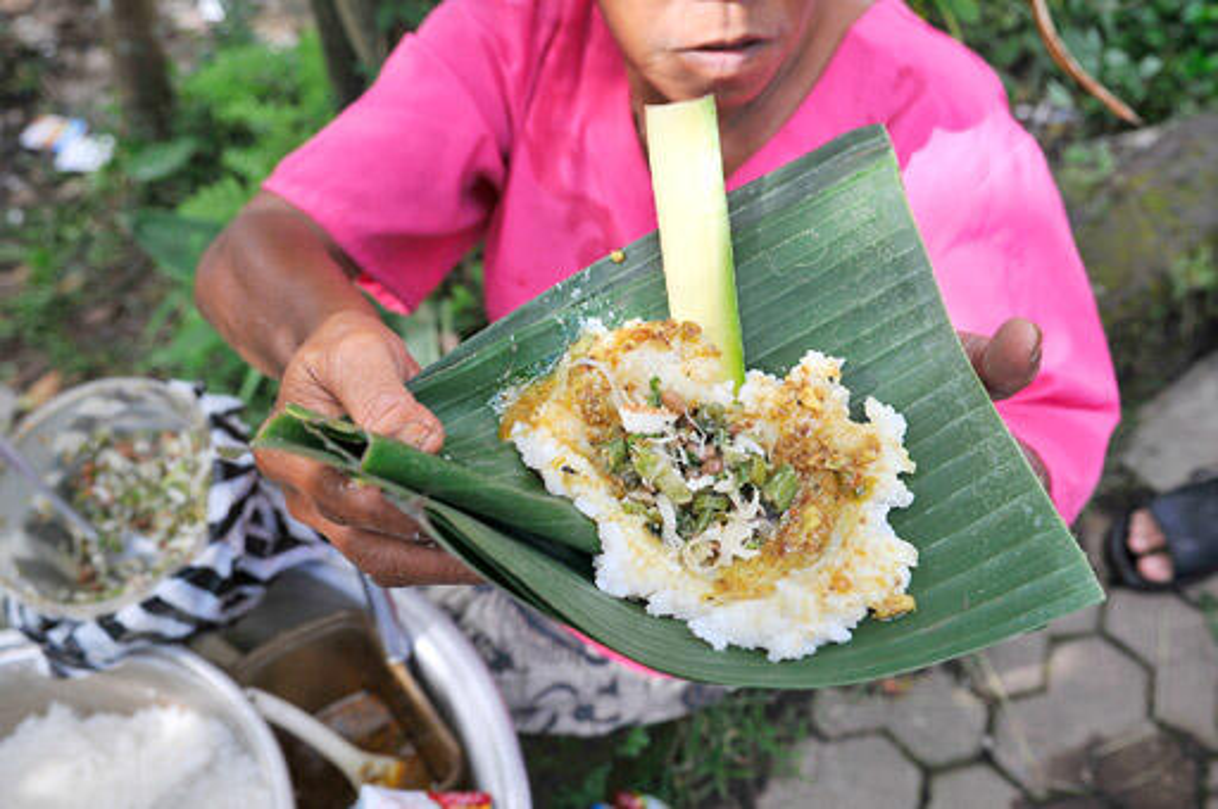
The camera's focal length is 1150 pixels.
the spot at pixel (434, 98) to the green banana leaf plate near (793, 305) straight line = 0.259 m.
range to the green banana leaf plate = 0.615 m.
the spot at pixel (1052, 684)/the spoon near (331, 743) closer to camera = The spoon near (331, 743).
